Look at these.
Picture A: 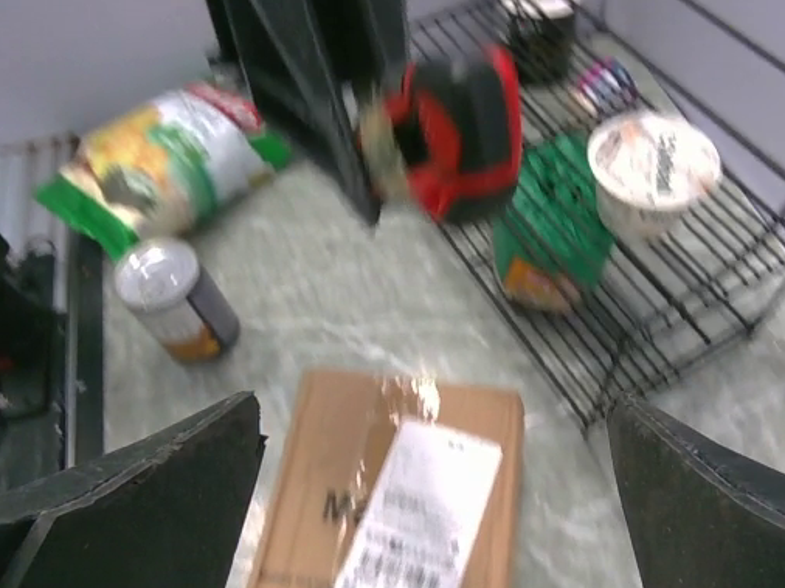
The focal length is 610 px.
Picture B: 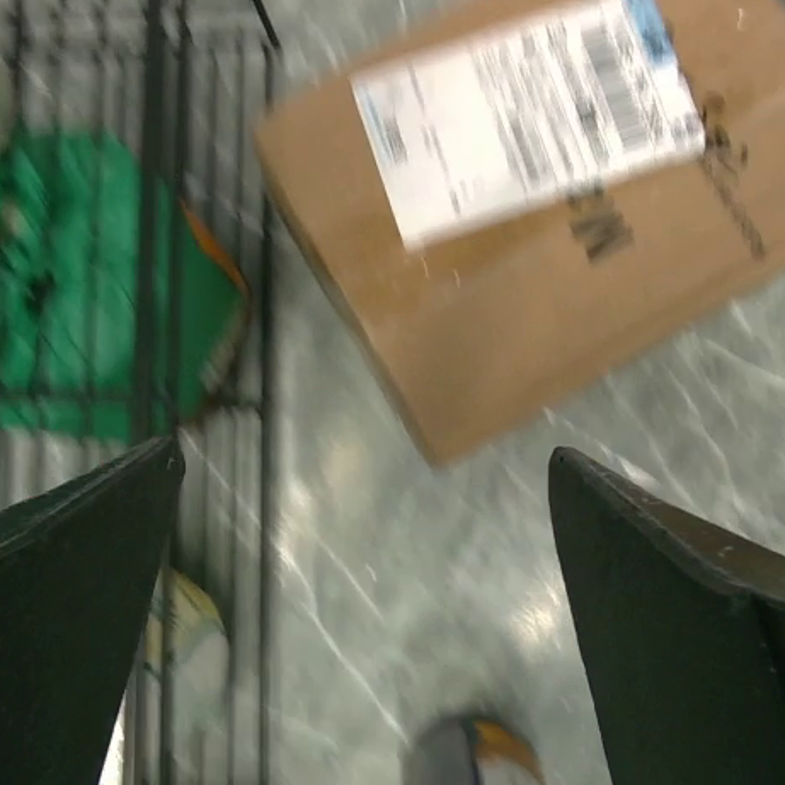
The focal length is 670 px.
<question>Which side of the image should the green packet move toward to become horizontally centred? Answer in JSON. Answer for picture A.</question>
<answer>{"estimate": "left"}</answer>
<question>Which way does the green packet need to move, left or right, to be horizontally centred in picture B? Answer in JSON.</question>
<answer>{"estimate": "right"}</answer>
